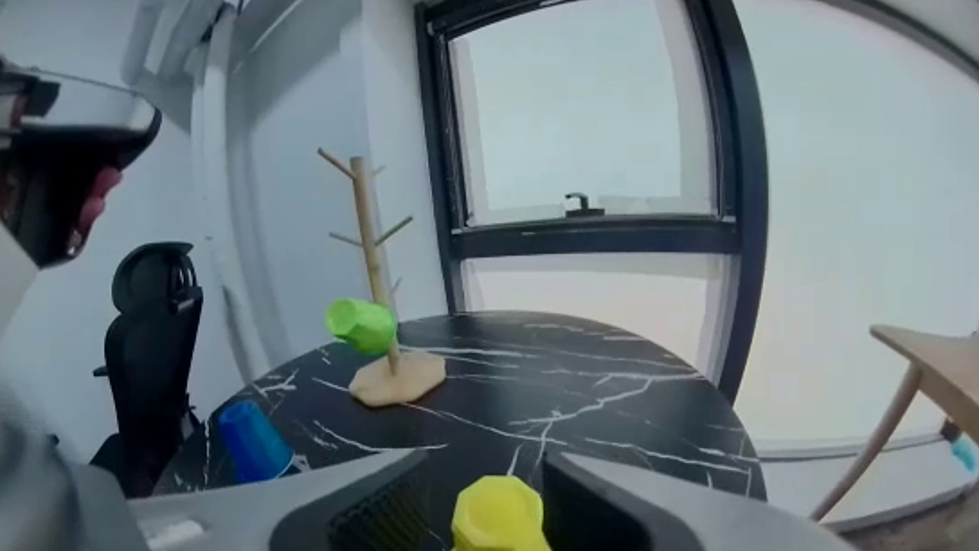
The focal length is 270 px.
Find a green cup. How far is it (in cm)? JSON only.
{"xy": [360, 323], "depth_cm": 30.1}
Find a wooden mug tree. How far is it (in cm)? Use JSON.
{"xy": [400, 377], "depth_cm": 40.8}
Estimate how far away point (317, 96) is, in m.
0.62
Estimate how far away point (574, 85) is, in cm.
66.5
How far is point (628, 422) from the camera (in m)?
0.27
